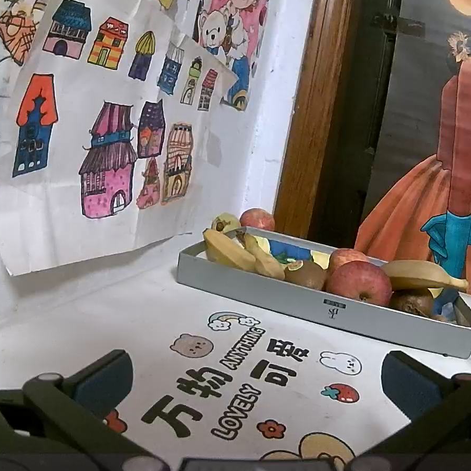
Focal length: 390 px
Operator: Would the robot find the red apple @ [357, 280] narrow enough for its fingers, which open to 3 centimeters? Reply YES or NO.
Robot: NO
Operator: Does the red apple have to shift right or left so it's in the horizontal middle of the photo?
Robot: Left
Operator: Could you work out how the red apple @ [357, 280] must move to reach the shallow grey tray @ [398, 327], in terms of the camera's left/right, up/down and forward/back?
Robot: Right 4.2 centimeters, down 4.9 centimeters, back 1.5 centimeters
